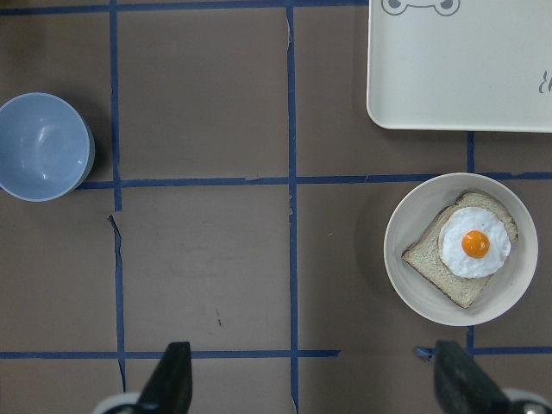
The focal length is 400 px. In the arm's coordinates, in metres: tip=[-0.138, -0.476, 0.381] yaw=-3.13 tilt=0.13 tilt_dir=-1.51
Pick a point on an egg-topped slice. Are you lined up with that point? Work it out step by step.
Egg-topped slice: pixel (474, 241)
Spot straight below the gripper: (292, 255)
Offset right in the picture ~ 0.232 m
Offset up in the picture ~ 0.016 m
Picture right, in the arm's axes = (cos(yaw), sin(yaw)) = (cos(-3.13), sin(-3.13)) = (-1.000, -0.012)
Picture up, in the arm's axes = (-sin(yaw), cos(yaw)) = (0.012, -1.000)
Move = offset right * picture right + offset up * picture up = 0.232 * (-1.000, -0.012) + 0.016 * (0.012, -1.000) = (-0.232, -0.019) m
New position = tip + move = (-0.138, -0.476) + (-0.232, -0.019) = (-0.370, -0.495) m
Length of the move = sqrt((-0.232)**2 + (-0.019)**2) = 0.233 m
Lined up (within 0.02 m)? 0.233 >= 0.02, so no
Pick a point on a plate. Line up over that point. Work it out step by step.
Plate: pixel (415, 213)
Spot straight below the gripper: (292, 255)
Offset right in the picture ~ 0.165 m
Offset up in the picture ~ 0.054 m
Picture right, in the arm's axes = (cos(yaw), sin(yaw)) = (cos(-3.13), sin(-3.13)) = (-1.000, -0.012)
Picture up, in the arm's axes = (-sin(yaw), cos(yaw)) = (0.012, -1.000)
Move = offset right * picture right + offset up * picture up = 0.165 * (-1.000, -0.012) + 0.054 * (0.012, -1.000) = (-0.164, -0.056) m
New position = tip + move = (-0.138, -0.476) + (-0.164, -0.056) = (-0.302, -0.532) m
Length of the move = sqrt((-0.164)**2 + (-0.056)**2) = 0.173 m
Already lined up (within 0.02 m)? 0.173 >= 0.02, so no
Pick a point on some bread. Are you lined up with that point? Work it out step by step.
Bread: pixel (462, 291)
Spot straight below the gripper: (292, 255)
Offset right in the picture ~ 0.220 m
Offset up in the picture ~ -0.049 m
Picture right, in the arm's axes = (cos(yaw), sin(yaw)) = (cos(-3.13), sin(-3.13)) = (-1.000, -0.012)
Picture up, in the arm's axes = (-sin(yaw), cos(yaw)) = (0.012, -1.000)
Move = offset right * picture right + offset up * picture up = 0.220 * (-1.000, -0.012) + (-0.049) * (0.012, -1.000) = (-0.221, 0.046) m
New position = tip + move = (-0.138, -0.476) + (-0.221, 0.046) = (-0.359, -0.430) m
Length of the move = sqrt((-0.221)**2 + 0.046**2) = 0.226 m
Lined up (within 0.02 m)? 0.226 >= 0.02, so no
